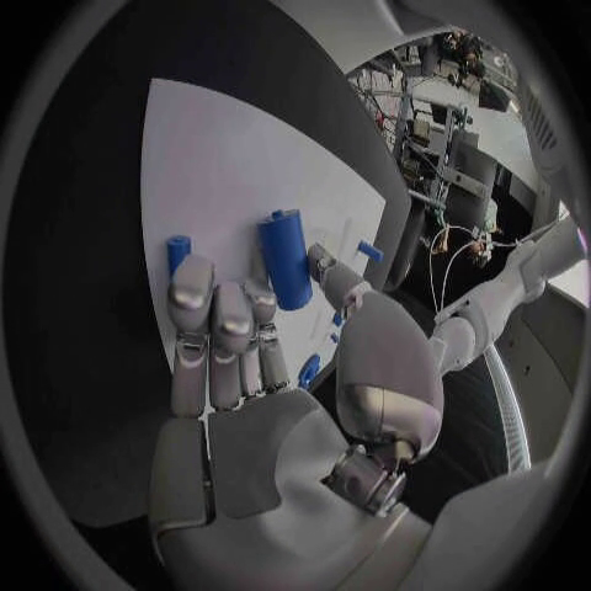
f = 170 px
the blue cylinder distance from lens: 0.119 meters
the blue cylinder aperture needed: 0.032 meters
